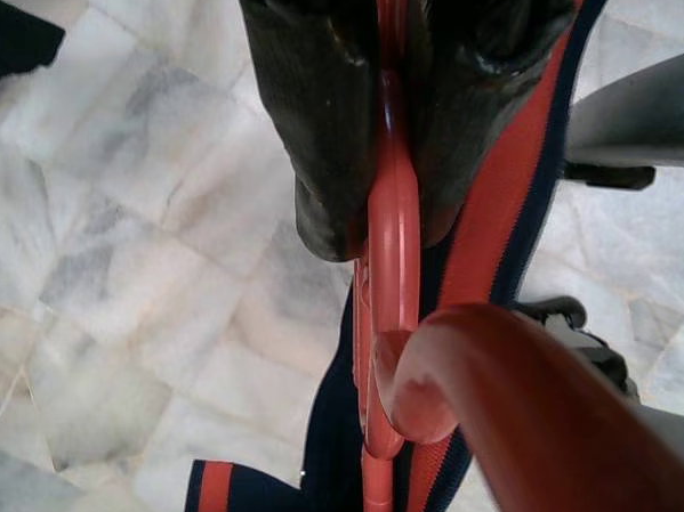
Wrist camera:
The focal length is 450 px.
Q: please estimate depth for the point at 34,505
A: 96.0 cm
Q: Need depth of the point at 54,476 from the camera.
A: 94.6 cm
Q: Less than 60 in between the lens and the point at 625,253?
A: yes
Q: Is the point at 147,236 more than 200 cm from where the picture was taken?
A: no
